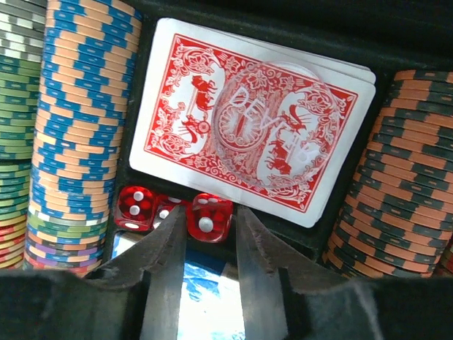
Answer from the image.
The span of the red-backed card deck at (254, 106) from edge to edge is 9.6 cm.
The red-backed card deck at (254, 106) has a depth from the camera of 13.6 cm.
